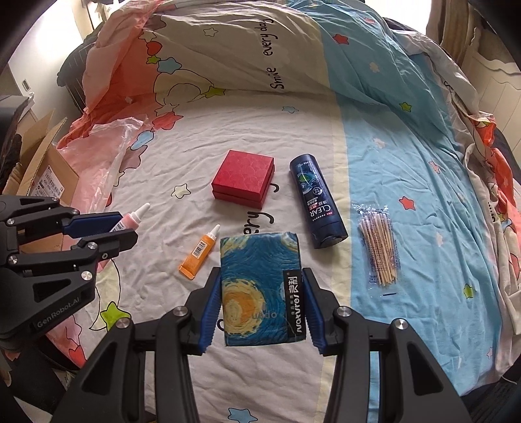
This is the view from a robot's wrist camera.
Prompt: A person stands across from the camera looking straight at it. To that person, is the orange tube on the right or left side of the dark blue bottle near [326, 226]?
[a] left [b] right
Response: [b]

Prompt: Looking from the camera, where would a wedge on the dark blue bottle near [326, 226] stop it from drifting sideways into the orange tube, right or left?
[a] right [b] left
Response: [b]

